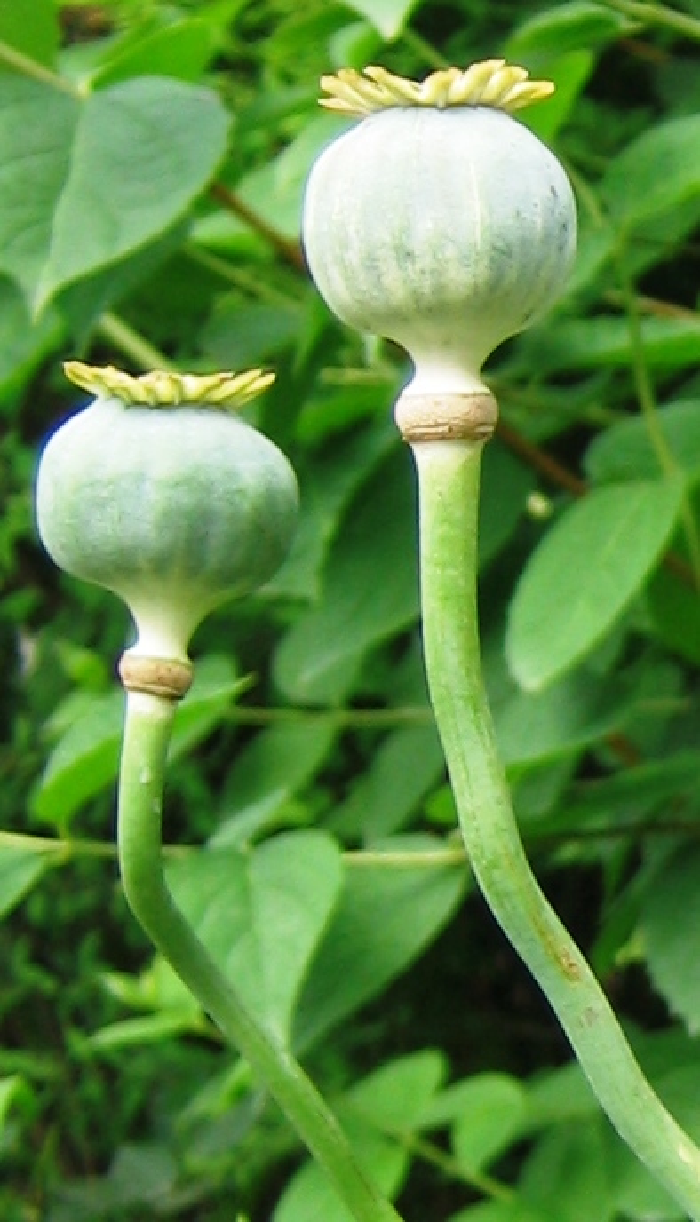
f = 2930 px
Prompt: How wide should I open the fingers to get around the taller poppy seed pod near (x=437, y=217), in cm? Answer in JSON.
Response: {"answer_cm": 4.3}

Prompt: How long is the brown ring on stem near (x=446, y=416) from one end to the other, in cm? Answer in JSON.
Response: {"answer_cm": 1.6}

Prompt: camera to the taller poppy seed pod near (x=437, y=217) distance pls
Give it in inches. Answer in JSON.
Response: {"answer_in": 17.9}

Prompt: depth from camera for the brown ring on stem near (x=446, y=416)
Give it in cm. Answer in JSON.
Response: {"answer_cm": 46.3}

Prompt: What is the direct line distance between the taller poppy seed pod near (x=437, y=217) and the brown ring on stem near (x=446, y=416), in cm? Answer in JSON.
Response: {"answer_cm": 3.1}

